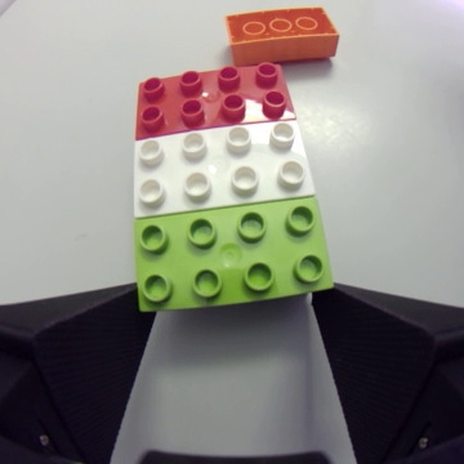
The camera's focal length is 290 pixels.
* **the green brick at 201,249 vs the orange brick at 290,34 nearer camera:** The green brick.
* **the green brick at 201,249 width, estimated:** 3 centimetres.
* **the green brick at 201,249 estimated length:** 7 centimetres.
